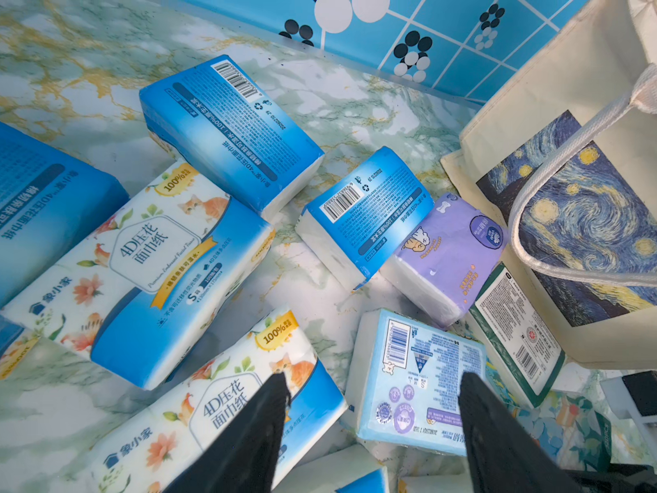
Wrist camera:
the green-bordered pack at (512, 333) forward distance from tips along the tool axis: 7 inches.
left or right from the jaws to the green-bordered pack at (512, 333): Right.
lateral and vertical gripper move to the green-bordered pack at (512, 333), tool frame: Right 7 inches, down 6 inches.
